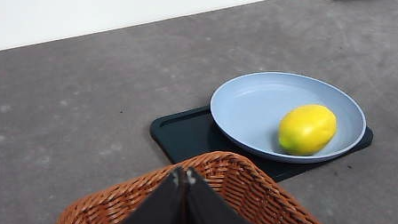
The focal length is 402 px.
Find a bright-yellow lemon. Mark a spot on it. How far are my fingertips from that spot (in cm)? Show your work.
Where the fingertips would meet: at (183, 180), depth ≈ 13.3 cm
Bright-yellow lemon: at (307, 130), depth ≈ 48.3 cm
Ahead = object depth − fingertip depth = 48.3 − 13.3 = 35.0 cm
Right of the fingertips ≈ 14.9 cm
Down from the fingertips ≈ 1.0 cm
Total distance = √(ahead² + right² + down²) = √(35.0² + 14.9² + 1.0²) = 38.1 cm
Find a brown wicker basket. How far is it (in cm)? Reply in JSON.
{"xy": [248, 192], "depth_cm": 39.4}
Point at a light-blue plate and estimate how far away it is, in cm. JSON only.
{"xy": [265, 103], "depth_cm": 60.6}
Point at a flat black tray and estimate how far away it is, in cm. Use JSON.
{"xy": [181, 139], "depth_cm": 53.1}
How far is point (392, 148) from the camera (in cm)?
53.1
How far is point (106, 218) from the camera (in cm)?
36.4
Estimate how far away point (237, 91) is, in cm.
61.9
